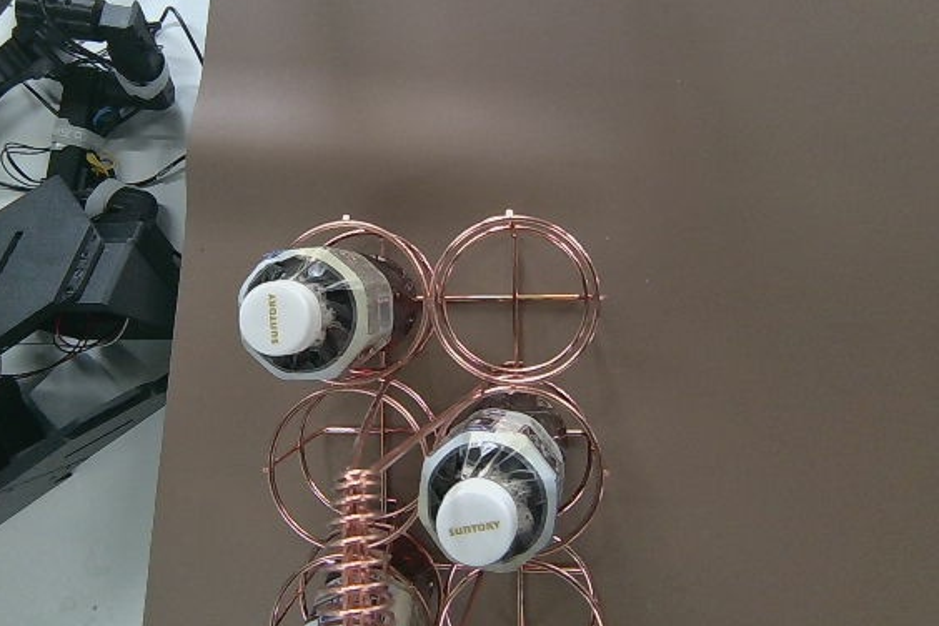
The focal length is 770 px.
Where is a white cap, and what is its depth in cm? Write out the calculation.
Position in the image: (478, 508)
Endpoints: (476, 478), (476, 566)
Apparent size = 566 − 478 = 88 px
Real size ≈ 3.2 cm
Depth = focal length × real size ÷ apparent size = 770 × 3.2 ÷ 88 = 28.0 cm
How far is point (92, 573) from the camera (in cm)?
63.8
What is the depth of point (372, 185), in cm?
52.2
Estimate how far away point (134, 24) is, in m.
0.541
